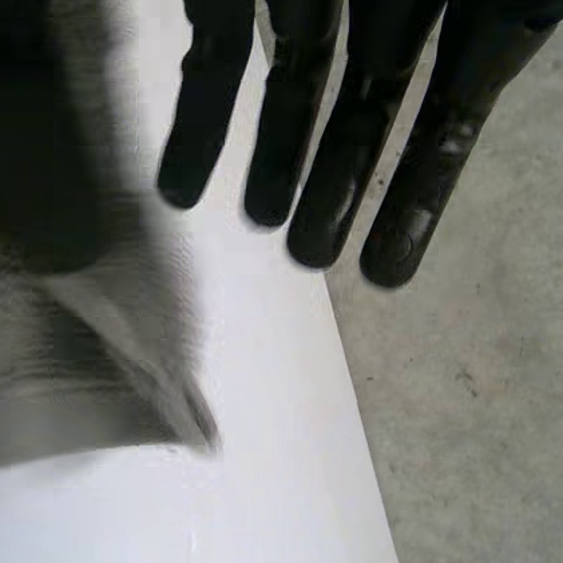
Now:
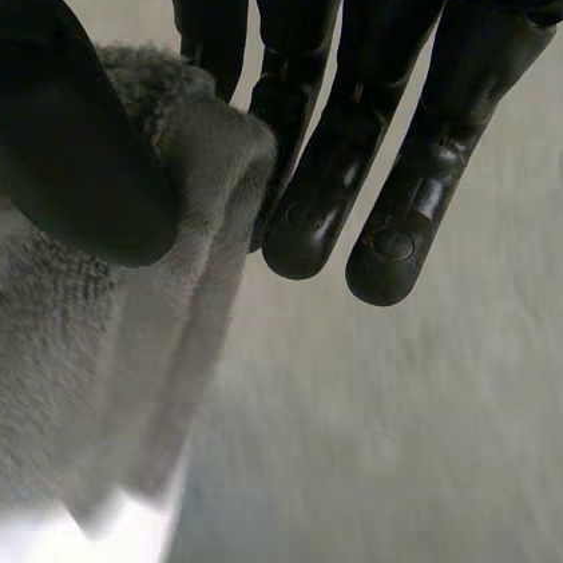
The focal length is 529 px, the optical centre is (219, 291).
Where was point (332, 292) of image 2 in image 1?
out of view
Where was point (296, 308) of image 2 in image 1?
out of view
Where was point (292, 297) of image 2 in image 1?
out of view
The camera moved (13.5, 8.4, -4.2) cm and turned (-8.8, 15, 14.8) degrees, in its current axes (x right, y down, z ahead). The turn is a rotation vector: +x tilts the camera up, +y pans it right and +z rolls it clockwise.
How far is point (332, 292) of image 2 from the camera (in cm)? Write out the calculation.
Same point in image 1: out of view, so can't triangulate
Depth by eye ≈ 61.2 cm
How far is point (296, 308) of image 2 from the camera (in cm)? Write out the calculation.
Same point in image 1: out of view, so can't triangulate
Depth by eye ≈ 62.1 cm
